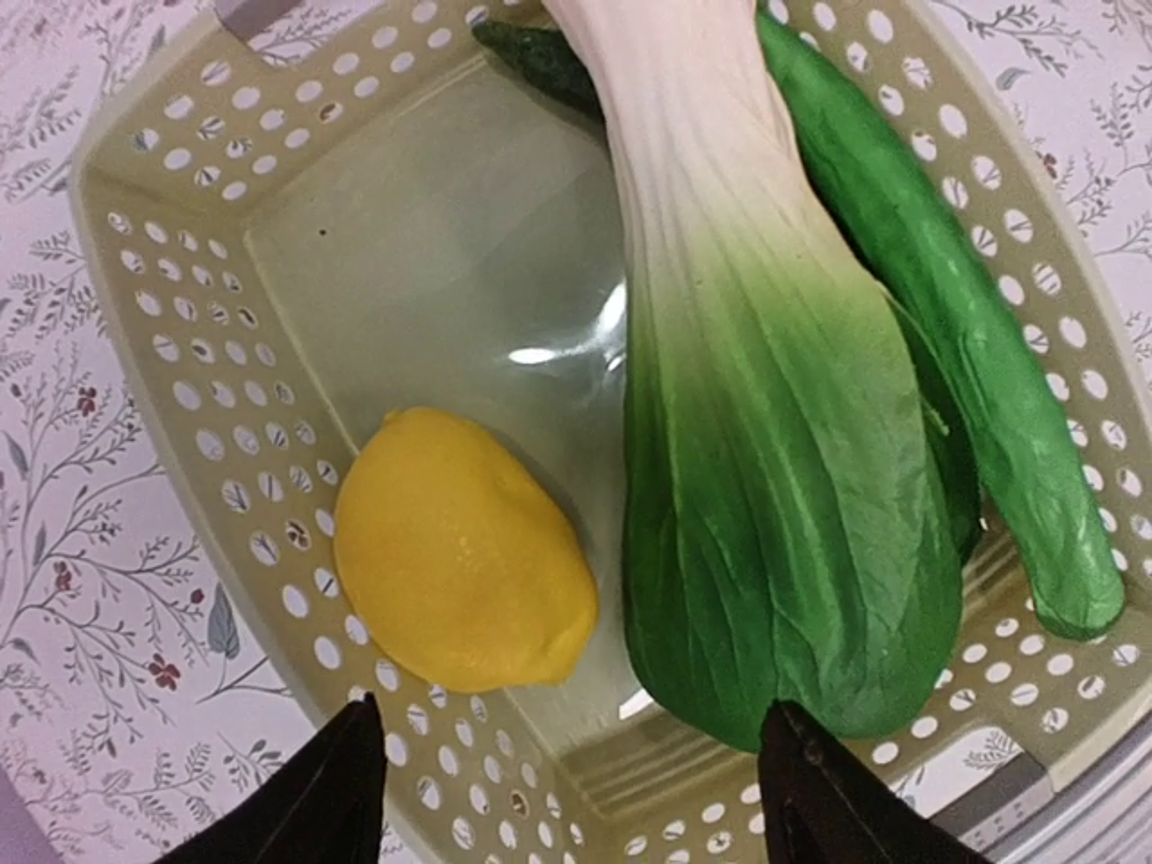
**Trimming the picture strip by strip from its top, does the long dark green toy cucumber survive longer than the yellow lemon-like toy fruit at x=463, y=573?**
no

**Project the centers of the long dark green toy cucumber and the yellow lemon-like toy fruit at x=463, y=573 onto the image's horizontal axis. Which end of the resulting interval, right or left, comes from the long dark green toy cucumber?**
right

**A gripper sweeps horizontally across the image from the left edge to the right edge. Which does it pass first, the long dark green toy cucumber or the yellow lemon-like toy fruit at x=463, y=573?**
the yellow lemon-like toy fruit

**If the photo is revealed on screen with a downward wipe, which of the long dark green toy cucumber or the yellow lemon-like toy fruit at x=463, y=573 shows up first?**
the long dark green toy cucumber

